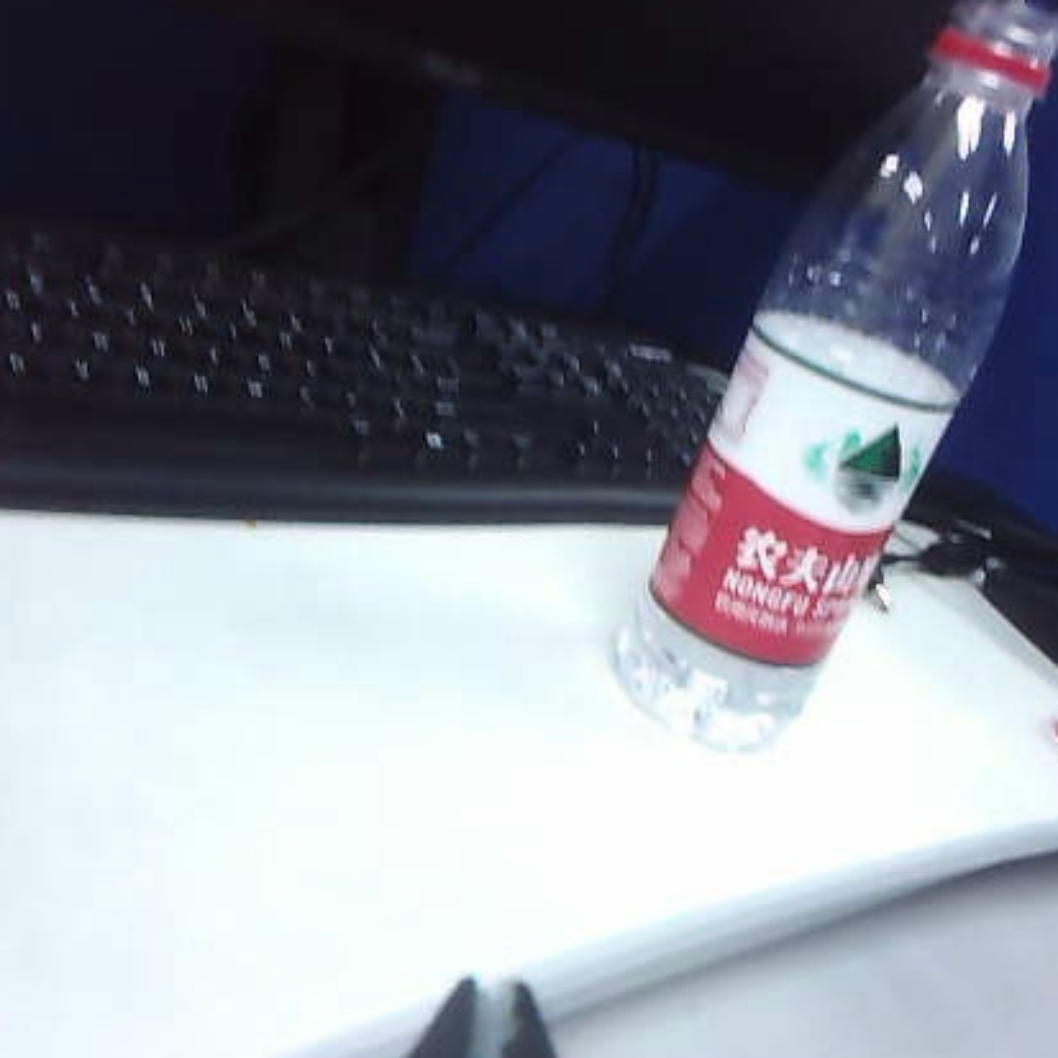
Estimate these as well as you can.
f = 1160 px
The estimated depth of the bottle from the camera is 30.3 centimeters.
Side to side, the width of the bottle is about 6.0 centimeters.
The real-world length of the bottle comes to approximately 22.3 centimeters.
